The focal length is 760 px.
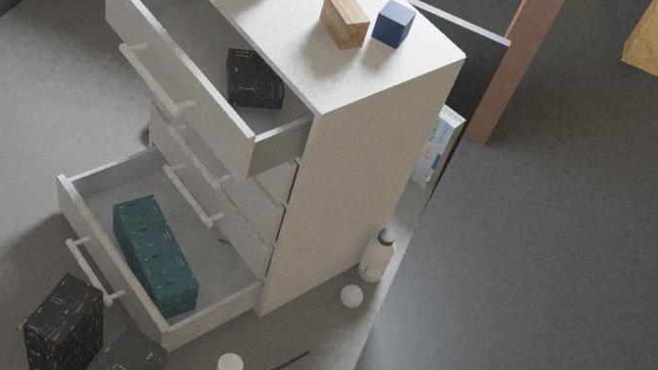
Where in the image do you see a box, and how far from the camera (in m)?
[155,255], 1.226 m

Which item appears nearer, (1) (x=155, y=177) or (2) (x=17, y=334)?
(2) (x=17, y=334)

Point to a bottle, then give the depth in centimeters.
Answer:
(377, 255), 133.8 centimeters

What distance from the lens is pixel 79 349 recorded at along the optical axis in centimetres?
109.5

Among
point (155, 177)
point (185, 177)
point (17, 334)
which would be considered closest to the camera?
point (17, 334)

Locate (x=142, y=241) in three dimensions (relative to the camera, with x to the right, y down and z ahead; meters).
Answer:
(-0.303, 0.093, 1.238)

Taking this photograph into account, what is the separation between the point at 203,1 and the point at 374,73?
1.083 feet

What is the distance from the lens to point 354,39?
1.019 m

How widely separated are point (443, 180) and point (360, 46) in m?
1.626

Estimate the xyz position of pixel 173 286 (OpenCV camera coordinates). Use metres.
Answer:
(-0.245, 0.159, 1.198)

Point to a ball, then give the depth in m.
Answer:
(352,295), 1.323 m

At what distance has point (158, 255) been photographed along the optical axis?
1.228 metres

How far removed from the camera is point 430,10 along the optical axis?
1.481 meters

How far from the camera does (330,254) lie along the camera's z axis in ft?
4.249

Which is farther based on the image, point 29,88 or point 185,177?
point 29,88

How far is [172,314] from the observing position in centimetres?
123.7

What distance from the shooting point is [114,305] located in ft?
4.098

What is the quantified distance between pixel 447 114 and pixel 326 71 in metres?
0.529

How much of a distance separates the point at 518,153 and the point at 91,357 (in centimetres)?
196.7

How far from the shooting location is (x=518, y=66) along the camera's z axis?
8.199 ft
